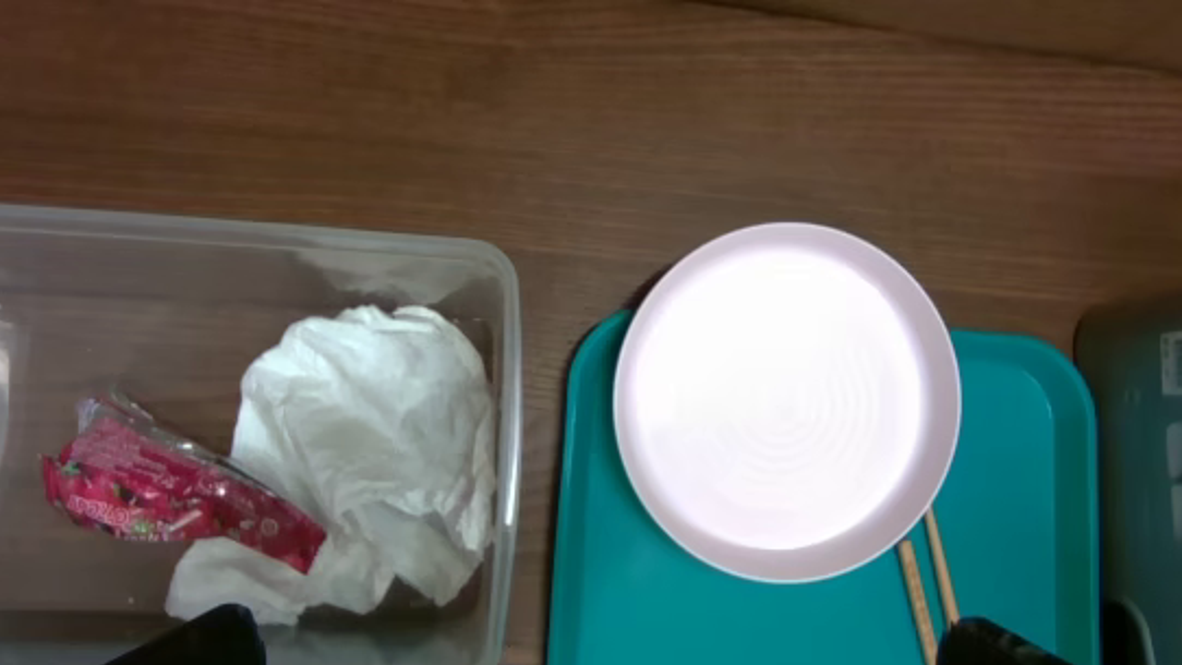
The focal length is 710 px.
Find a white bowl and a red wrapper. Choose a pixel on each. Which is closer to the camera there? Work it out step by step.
White bowl: pixel (788, 380), depth: about 39.0 cm
Red wrapper: pixel (138, 482), depth: about 32.6 cm
Comparison: 32.6 < 39.0
Closer: red wrapper
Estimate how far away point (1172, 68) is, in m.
0.466
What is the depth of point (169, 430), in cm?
35.3
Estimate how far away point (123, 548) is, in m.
0.348
